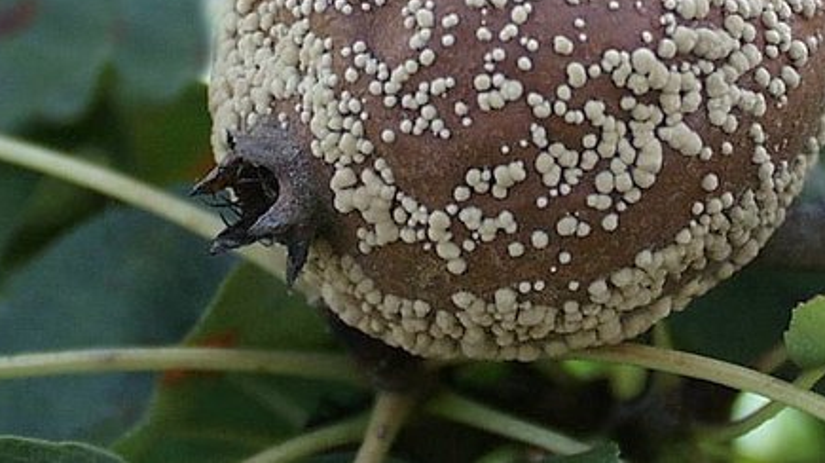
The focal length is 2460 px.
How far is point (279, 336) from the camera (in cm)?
26.6
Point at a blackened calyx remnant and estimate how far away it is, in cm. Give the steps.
Position in the image: (266, 194)
Opposite edges: (243, 135), (298, 274)
Apparent size = √((298 − 243)² + (274 − 135)²) = 149 px
Physical size ≈ 1.4 cm
Depth = focal length × physical size / apparent size = 2460 × 1.4 / 149 = 23.1 cm
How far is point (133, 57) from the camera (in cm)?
33.3
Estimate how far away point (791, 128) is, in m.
0.23
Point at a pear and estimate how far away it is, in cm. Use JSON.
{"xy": [577, 27], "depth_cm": 22.0}
